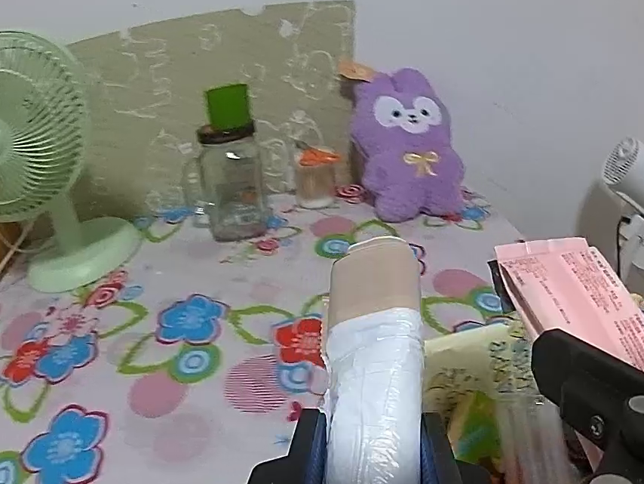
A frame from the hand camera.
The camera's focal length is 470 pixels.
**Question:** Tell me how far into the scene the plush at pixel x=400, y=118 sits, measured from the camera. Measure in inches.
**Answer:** ~22.1 inches

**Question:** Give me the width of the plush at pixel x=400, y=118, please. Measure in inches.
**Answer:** ~4.7 inches

